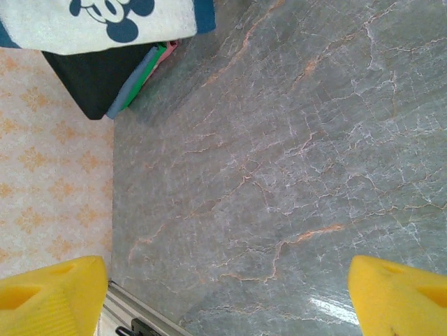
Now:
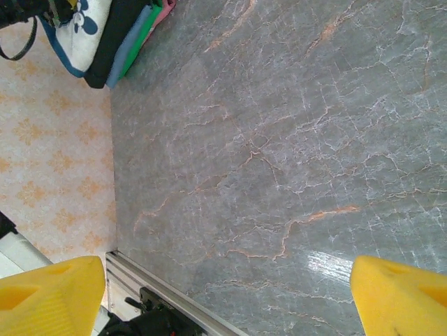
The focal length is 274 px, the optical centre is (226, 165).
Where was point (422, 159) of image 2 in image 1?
[397, 178]
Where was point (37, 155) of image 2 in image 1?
[39, 182]
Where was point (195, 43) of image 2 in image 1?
[194, 79]
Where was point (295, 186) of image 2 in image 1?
[284, 208]
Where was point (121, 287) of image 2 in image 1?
[113, 320]
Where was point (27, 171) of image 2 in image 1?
[28, 197]
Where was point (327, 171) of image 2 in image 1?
[313, 192]
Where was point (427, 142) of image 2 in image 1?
[399, 162]
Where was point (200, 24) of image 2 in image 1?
[199, 62]
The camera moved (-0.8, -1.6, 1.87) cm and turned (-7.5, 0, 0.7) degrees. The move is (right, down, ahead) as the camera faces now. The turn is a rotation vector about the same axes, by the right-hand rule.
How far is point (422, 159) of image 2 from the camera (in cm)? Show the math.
Same point in image 1: (397, 178)
Lens distortion: small
Corrected for the turn = (397, 178) rotated by (7.5, 0, -0.7) degrees = (397, 140)
Disparity in x = 397 - 422 = -25 px
Pixels from centre = 397 - 226 = 171 px
Depth = (focal length * move right - pixels from centre * move ahead) / disparity = (274 * (-0.8) - 171 * 1.87) / (-25) = (-219.2 - 319.77) / (-25) = -538.97 / (-25) = 21.6 cm
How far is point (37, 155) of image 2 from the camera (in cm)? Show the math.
Same point in image 1: (39, 182)
Lens distortion: small
Corrected for the turn = (39, 182) rotated by (7.5, 0, -0.7) degrees = (39, 148)
Disparity in y = 148 - 155 = -7 px, too small to triangulate
Depth ≈ 61.8 cm
